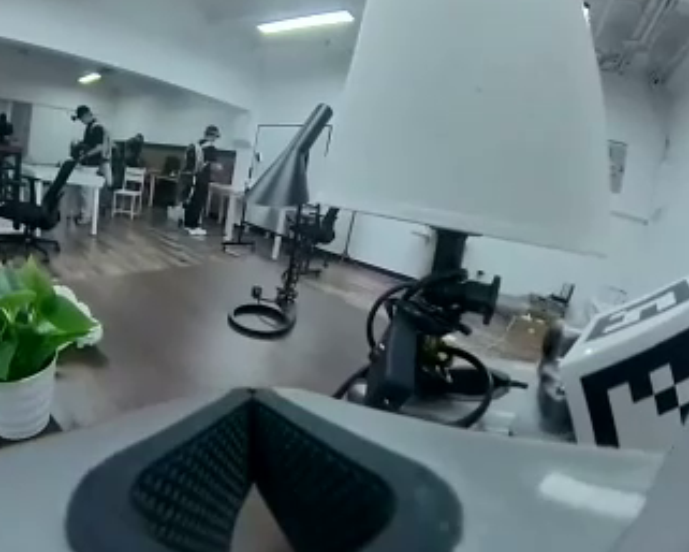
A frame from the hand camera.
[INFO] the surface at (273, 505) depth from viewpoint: 0.098 meters
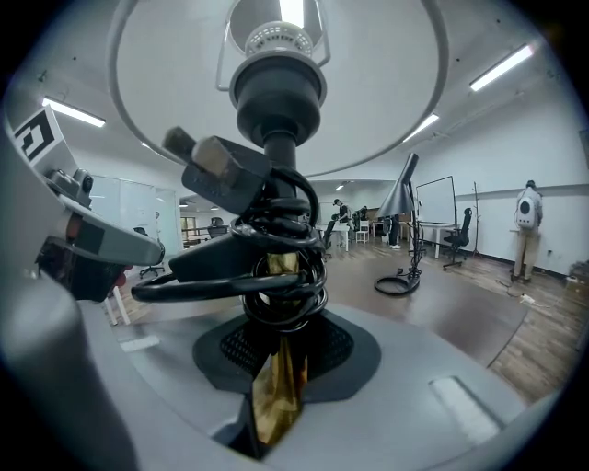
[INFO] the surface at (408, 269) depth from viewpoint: 0.545 meters
